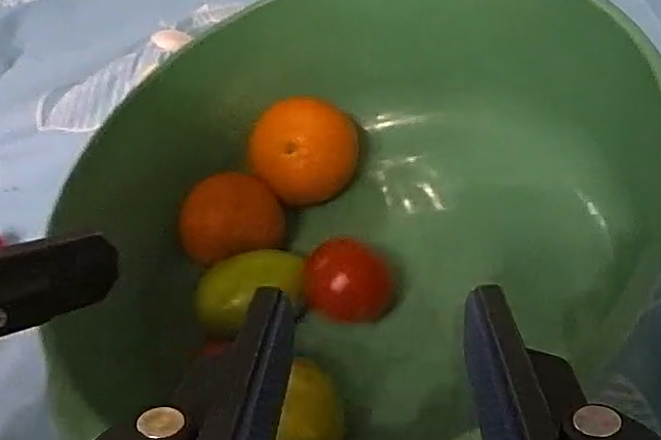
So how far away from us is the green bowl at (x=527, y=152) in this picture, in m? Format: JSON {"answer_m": 0.245}
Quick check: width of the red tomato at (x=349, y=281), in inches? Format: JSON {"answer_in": 1.2}
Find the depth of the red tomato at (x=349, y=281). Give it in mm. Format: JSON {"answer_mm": 214}
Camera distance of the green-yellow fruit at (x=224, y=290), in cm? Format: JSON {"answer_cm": 21.6}
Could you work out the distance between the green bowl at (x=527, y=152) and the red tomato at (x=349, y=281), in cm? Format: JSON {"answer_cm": 8.7}
